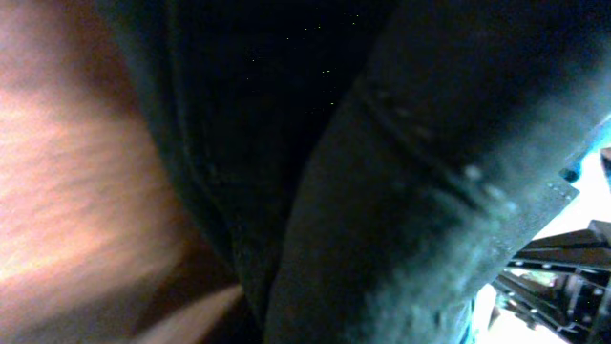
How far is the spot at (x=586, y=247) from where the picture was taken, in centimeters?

Approximately 21 centimeters.

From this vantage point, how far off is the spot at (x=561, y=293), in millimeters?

Approximately 215 millimeters.

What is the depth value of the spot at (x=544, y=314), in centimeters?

Approximately 21 centimeters.

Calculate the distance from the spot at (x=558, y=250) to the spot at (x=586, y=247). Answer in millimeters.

Approximately 17 millimeters.

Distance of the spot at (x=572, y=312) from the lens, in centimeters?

Approximately 21 centimeters.

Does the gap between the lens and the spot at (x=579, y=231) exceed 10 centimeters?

Yes.

